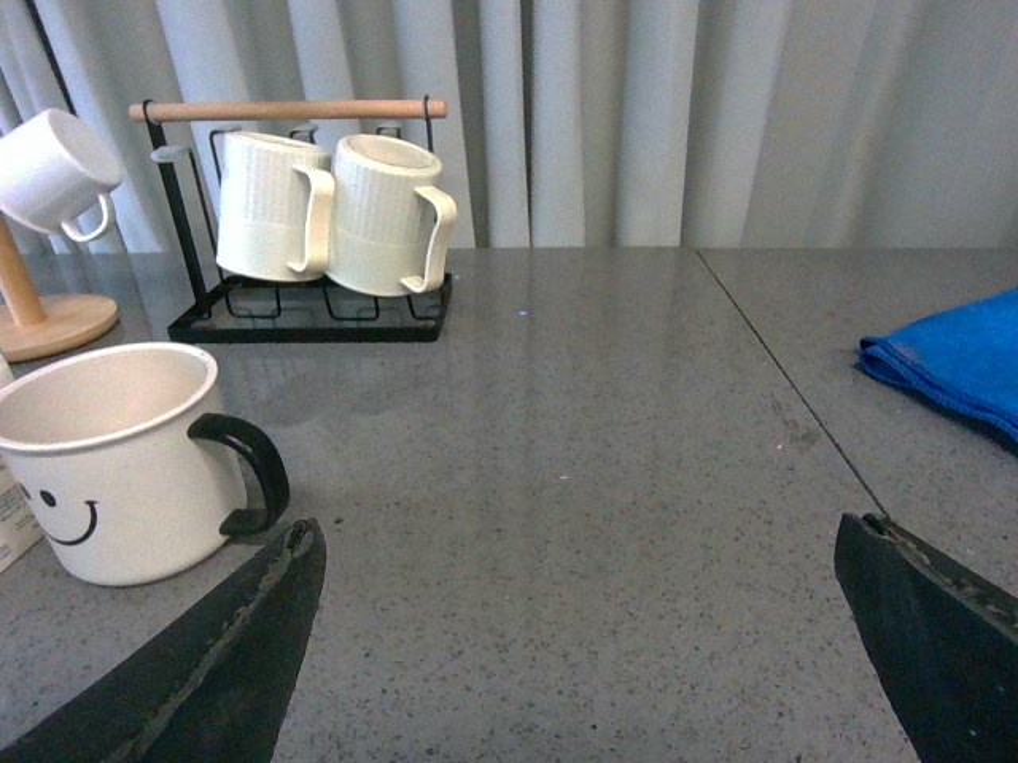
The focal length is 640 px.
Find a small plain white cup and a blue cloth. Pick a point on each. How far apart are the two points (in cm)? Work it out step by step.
Small plain white cup: pixel (58, 170), depth ≈ 46.5 cm
Blue cloth: pixel (956, 356), depth ≈ 43.1 cm
Offset across the image ≈ 65.7 cm
Depth offset = 46.5 − 43.1 = 3.4 cm
Distance = √(offset across the image² + depth offset²) = √(65.7² + 3.4²) = 65.8 cm
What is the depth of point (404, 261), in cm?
46.5
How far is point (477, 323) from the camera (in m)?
0.55
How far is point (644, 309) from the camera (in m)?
0.57
